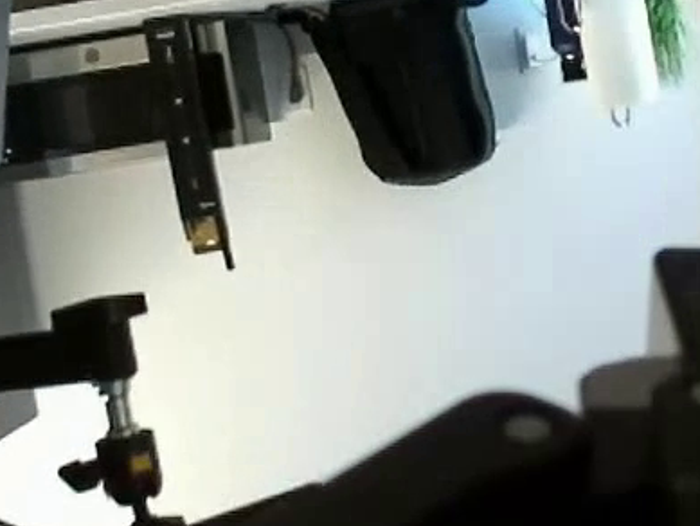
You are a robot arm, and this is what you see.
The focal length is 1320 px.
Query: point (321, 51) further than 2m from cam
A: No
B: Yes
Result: B
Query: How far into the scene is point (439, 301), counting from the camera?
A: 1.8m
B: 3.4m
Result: B
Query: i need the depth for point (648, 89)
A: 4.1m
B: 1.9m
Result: B
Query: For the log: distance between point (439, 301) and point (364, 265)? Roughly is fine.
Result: 0.2m
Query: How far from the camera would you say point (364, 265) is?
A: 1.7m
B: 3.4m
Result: B
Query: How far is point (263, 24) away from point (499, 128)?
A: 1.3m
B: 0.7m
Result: B
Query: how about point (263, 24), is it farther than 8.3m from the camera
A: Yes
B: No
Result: B
